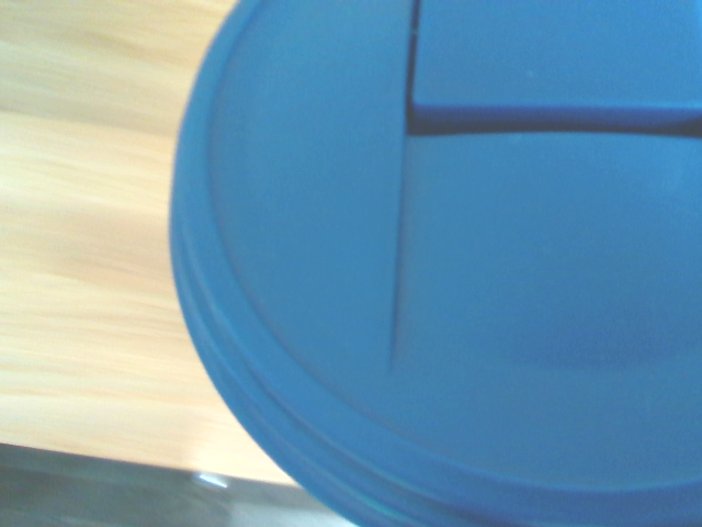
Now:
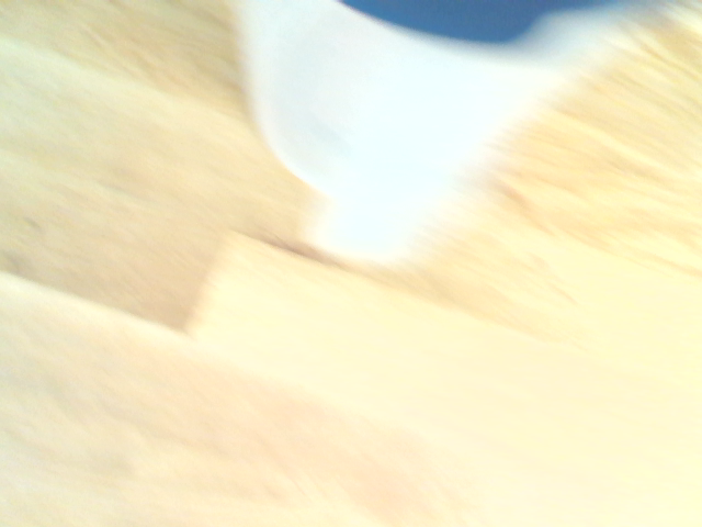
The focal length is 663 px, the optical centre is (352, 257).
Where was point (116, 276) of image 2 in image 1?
out of view
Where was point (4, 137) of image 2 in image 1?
out of view
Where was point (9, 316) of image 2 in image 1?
out of view
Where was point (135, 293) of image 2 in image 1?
out of view
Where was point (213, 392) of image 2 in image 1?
out of view
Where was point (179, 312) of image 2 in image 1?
out of view
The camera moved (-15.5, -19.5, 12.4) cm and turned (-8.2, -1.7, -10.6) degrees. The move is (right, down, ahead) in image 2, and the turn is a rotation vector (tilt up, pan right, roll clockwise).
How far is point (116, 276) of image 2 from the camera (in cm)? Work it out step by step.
In image 1: out of view, so can't triangulate
Depth: about 29.8 cm
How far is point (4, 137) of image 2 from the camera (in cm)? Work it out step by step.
In image 1: out of view, so can't triangulate
Depth: about 29.4 cm
